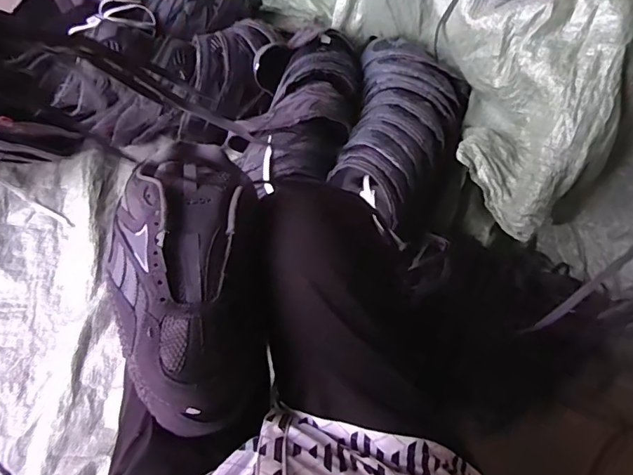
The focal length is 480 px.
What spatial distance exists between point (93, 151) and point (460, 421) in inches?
31.88

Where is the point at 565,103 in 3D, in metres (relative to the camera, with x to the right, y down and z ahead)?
(0.345, -0.186, 0.665)

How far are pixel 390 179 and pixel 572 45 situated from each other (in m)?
0.31

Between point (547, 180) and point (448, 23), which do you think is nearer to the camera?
point (547, 180)

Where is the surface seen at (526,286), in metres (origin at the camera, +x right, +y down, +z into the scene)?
(0.338, 0.078, 0.771)

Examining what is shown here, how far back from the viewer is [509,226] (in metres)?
0.73

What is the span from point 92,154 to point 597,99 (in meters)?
0.85

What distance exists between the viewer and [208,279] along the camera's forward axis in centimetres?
40.4

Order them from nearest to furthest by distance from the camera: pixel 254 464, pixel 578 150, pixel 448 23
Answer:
pixel 254 464
pixel 578 150
pixel 448 23

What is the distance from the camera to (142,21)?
90.1 cm

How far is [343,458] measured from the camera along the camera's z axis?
15.26 inches

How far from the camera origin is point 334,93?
0.83m

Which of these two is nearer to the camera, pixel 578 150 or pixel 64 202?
pixel 578 150

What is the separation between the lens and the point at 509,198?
0.74 meters

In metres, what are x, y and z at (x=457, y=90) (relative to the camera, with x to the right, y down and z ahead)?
(0.267, -0.276, 0.907)

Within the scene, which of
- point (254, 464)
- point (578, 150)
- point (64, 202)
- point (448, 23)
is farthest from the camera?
point (64, 202)

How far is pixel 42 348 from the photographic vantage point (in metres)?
0.83

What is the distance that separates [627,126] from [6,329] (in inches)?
41.90

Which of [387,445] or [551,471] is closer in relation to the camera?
[387,445]

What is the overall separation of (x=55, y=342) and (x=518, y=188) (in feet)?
2.65

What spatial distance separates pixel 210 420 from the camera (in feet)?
1.31

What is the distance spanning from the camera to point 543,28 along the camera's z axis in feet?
2.26

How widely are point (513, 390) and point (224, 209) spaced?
594 mm
